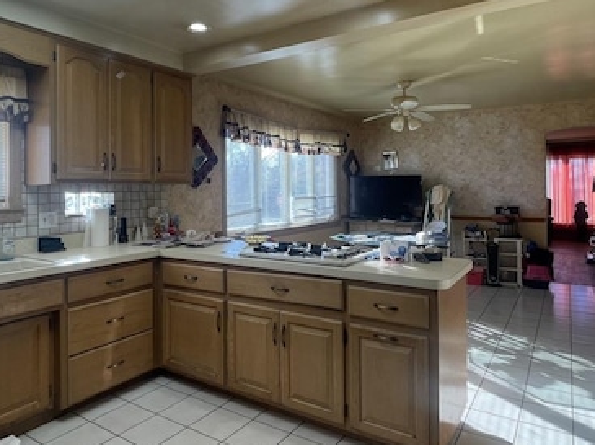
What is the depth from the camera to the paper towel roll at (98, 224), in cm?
313.7
